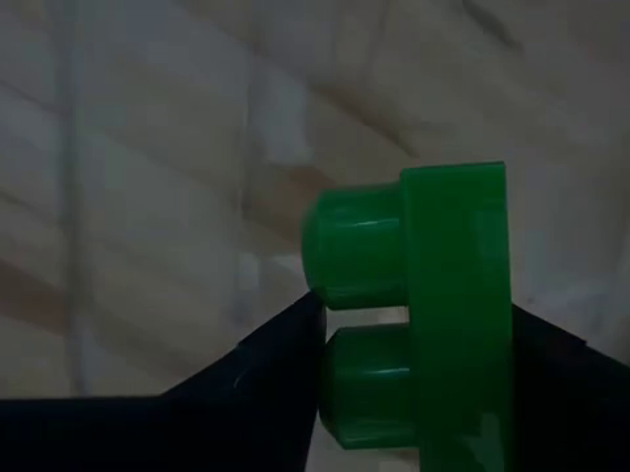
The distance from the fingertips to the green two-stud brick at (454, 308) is 1.2 in.
